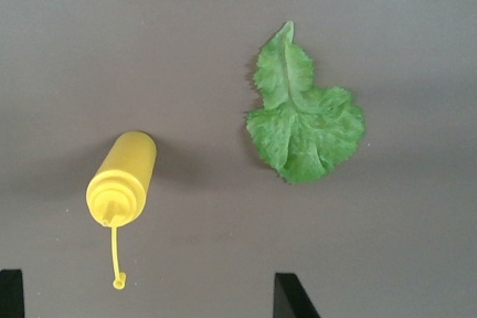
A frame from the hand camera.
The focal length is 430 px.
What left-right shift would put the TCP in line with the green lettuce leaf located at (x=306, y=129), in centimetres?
14.8cm right or so.

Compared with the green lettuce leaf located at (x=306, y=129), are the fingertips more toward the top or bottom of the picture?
The fingertips are nearer the bottom of the picture than the green lettuce leaf located at (x=306, y=129).

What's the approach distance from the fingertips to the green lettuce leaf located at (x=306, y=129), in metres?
Around 0.296m forward.

